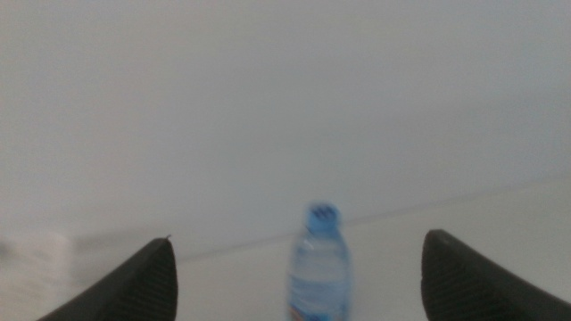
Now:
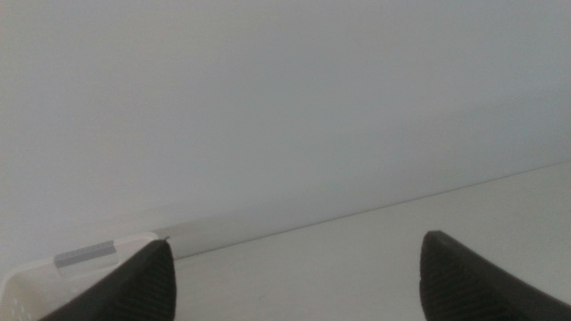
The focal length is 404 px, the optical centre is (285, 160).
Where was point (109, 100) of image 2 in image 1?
[32, 73]
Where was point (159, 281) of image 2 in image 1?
on the gripper
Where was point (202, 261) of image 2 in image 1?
hidden
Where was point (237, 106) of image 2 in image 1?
[197, 94]
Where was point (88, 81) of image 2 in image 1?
[6, 46]
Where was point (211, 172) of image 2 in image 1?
[164, 177]
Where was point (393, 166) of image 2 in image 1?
[381, 182]
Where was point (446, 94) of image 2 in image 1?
[442, 98]
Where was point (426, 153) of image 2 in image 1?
[420, 168]
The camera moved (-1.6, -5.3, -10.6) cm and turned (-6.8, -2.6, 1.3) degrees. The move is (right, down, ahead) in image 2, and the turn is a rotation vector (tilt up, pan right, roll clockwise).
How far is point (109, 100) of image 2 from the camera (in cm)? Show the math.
Match in image 1: (32, 73)
Lens distortion: small
Corrected for the turn = (32, 73) rotated by (6.8, 2.6, -1.3) degrees = (47, 30)
Parallax in y = 30 - 100 = -70 px
Pixels from centre = 30 - 160 = -130 px
Depth = (focal length * move down - pixels from centre * move ahead) / parallax = (404 * (-5.3) - (-130) * (-10.6)) / (-70) = (-2141.2 - 1378) / (-70) = -3519.2 / (-70) = 50.3 cm
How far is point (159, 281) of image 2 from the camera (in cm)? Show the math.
Match in image 1: it moves with the camera, so can't triangulate
Depth by eye ≈ 10.3 cm
